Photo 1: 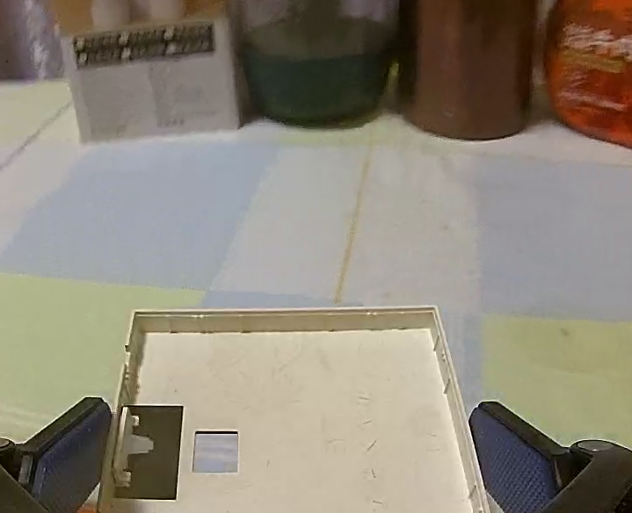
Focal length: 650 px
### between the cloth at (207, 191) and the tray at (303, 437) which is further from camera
The cloth

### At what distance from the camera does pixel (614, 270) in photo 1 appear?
35.0 centimeters

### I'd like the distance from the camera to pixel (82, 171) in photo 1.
46.6 centimeters

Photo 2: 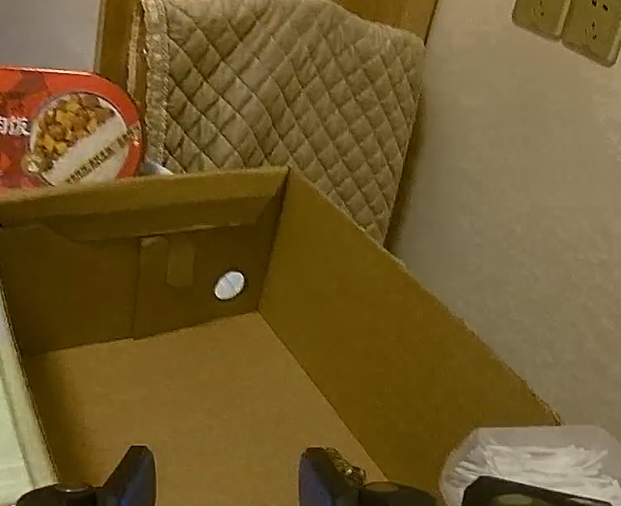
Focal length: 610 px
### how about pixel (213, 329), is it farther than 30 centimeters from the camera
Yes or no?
Yes

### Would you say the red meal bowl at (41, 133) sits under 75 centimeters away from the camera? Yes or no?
Yes

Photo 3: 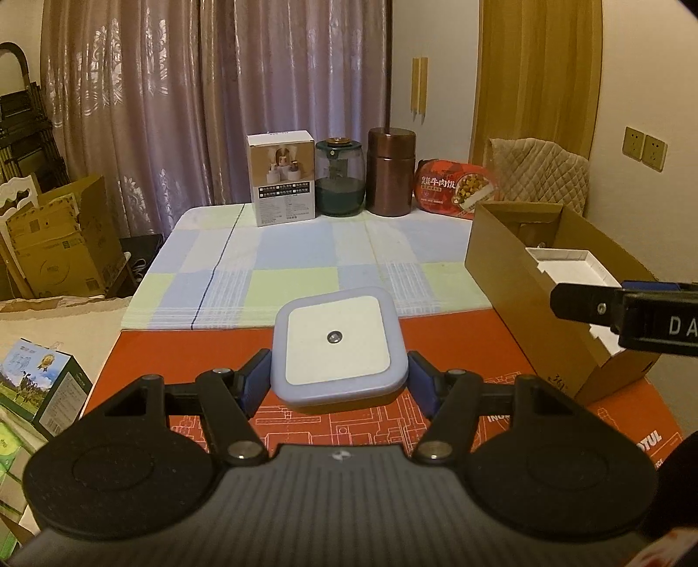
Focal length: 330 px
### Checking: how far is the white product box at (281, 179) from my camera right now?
64.0 centimeters

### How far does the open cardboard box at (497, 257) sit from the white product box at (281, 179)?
43.9 centimeters

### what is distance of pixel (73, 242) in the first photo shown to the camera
39.4 centimeters

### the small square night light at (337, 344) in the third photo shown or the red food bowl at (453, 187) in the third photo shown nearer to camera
The small square night light

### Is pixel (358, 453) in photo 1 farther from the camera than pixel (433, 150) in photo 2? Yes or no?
No

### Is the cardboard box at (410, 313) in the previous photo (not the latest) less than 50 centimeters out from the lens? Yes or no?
Yes

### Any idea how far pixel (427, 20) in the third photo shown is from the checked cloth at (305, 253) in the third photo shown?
94.1 centimeters

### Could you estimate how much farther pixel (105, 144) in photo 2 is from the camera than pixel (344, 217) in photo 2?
15.6 centimeters

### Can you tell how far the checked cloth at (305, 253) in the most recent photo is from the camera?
60.0 centimeters

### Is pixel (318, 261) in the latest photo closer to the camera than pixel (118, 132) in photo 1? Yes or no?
No

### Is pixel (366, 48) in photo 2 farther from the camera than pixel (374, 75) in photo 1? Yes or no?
Yes

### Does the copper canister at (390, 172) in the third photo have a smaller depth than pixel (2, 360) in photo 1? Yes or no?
No

